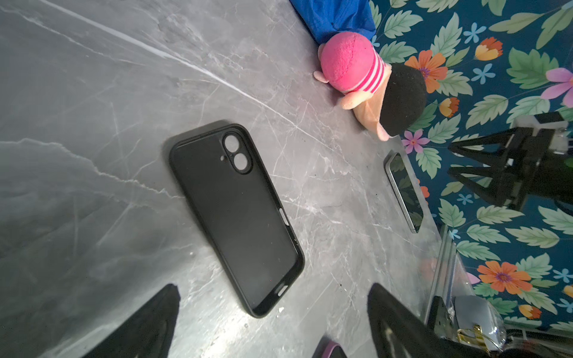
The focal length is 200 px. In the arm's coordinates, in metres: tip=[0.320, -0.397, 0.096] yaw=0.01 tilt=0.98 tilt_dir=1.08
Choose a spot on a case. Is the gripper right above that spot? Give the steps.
Case: at (236, 214)
Spot straight below the gripper: (212, 282)
Offset right in the picture: about 0.016 m
Offset up in the picture: about 0.051 m
Picture right, in the arm's axes = (cos(yaw), sin(yaw)) = (cos(0.01), sin(0.01)) = (1.000, 0.010)
Picture up, in the arm's axes = (-sin(yaw), cos(yaw)) = (-0.010, 1.000)
Move = offset right * picture right + offset up * picture up = 0.016 * (1.000, 0.010) + 0.051 * (-0.010, 1.000) = (0.015, 0.051) m
New position = tip + move = (0.320, -0.397) + (0.015, 0.051) = (0.335, -0.346) m
Length of the move = sqrt(0.015^2 + 0.051^2) = 0.053 m
Lined up (within 0.02 m)? 0.053 >= 0.02, so no
